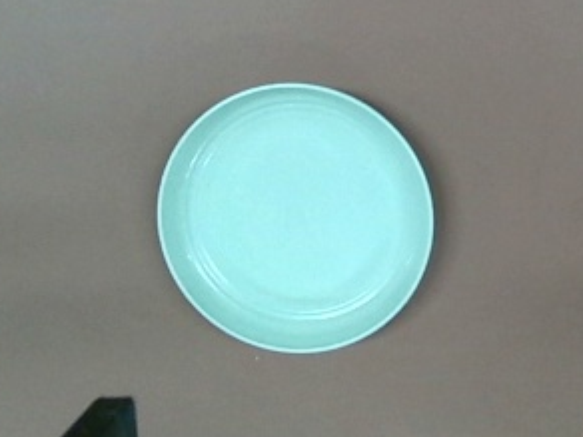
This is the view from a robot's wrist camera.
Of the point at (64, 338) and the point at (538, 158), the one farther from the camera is the point at (64, 338).
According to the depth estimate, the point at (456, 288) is 22.8in from the camera.
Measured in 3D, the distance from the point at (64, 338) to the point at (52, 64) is 8.4in.
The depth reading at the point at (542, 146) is 21.3in.
